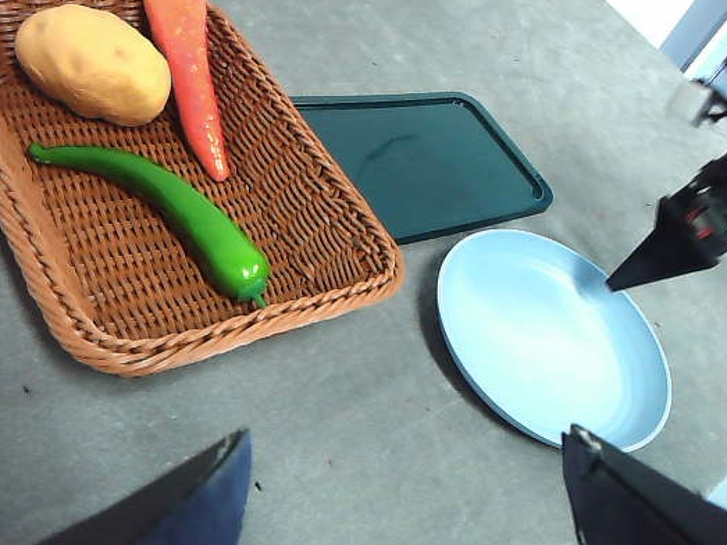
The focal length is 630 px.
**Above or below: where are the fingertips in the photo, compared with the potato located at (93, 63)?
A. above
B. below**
B.

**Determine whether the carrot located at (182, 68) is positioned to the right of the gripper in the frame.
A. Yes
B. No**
B.

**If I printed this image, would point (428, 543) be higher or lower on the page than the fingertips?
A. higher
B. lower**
B.

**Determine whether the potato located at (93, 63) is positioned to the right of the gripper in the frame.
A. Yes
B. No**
B.

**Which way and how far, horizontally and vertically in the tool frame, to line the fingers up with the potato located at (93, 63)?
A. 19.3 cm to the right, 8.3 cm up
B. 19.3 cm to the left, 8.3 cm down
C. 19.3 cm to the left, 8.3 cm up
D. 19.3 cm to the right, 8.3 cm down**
C.

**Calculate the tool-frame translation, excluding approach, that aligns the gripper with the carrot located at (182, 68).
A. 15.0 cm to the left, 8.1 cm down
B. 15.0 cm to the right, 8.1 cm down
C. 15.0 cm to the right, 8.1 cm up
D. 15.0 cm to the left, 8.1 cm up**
D.

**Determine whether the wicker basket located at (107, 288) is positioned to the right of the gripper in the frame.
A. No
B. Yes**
A.

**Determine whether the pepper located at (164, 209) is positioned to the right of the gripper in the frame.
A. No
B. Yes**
A.

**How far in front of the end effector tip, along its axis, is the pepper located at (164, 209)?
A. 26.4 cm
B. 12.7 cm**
A.

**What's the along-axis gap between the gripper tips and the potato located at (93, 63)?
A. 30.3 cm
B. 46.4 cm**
A.

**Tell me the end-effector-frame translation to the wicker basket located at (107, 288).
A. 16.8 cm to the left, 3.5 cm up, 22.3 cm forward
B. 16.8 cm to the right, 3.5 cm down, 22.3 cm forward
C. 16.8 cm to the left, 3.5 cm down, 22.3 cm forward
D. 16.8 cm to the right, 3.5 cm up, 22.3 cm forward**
C.

